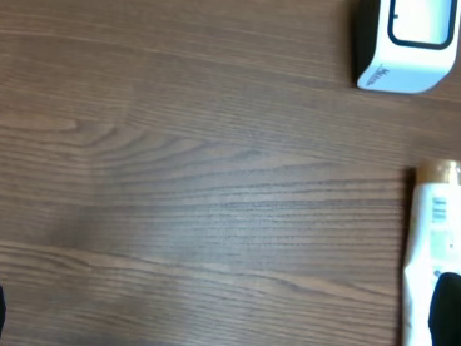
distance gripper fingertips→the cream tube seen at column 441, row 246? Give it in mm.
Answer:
385
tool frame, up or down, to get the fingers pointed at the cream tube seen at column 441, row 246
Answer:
down
